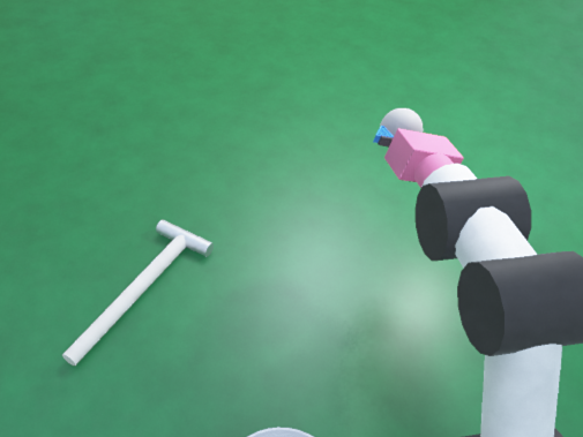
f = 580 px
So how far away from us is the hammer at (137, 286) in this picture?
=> 95.2 cm.
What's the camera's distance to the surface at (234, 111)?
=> 135.1 cm.
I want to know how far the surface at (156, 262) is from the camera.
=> 98.9 cm.
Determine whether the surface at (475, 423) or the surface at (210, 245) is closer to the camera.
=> The surface at (475, 423).
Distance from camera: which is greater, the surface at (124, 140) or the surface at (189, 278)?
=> The surface at (124, 140).
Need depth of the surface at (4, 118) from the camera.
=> 128.5 cm.
